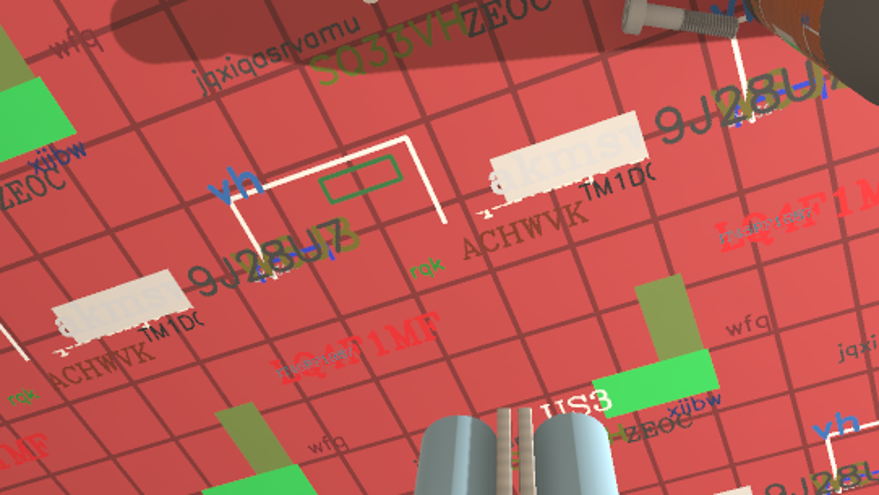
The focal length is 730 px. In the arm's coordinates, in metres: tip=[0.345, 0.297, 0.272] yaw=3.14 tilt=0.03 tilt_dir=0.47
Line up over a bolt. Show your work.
Bolt: at (673, 18)
Going straight down, the gripper lands at: (522, 53)
Error right in the picture ≈ 0.068 m
Error up in the picture ≈ 0.018 m
Picture right, in the arm's axes = (cos(yaw), sin(yaw)) = (cos(3.14), sin(3.14)) = (-1.000, 0.002)
Picture up, in the arm's axes = (-sin(yaw), cos(yaw)) = (-0.002, -1.000)
Move = error right × picture right + error up × picture up = 0.068 × (-1.000, 0.002) + 0.018 × (-0.002, -1.000) = (-0.068, -0.018) m
New position = tip + move = (0.345, 0.297) + (-0.068, -0.018) = (0.277, 0.279) m
Length of the move = √((-0.068)² + (-0.018)²) = 0.070 m
Already lined up (within 0.02 m)? 0.070 ≥ 0.02, so no
